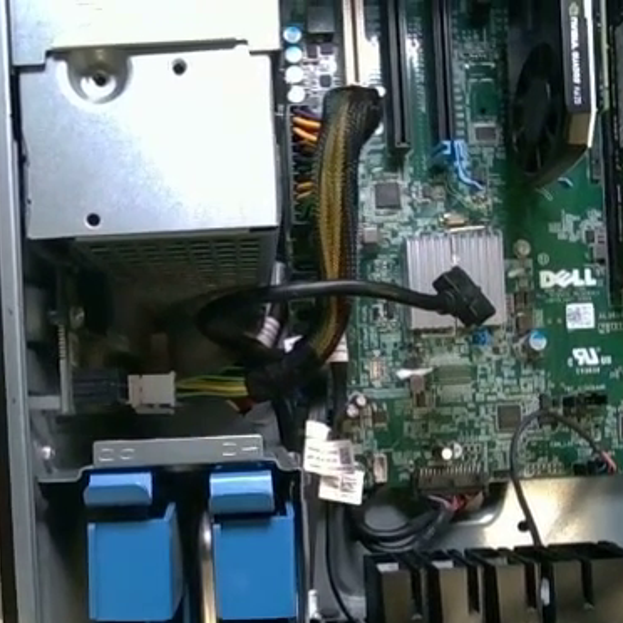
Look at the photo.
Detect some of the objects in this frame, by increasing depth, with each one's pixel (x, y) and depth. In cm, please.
black cable connector: [91, 389], 18.4 cm
black cable connector: [463, 298], 24.1 cm
black cooling fan: [553, 104], 24.7 cm
blue cable: [456, 154], 29.1 cm
silver heat sink: [478, 252], 29.6 cm

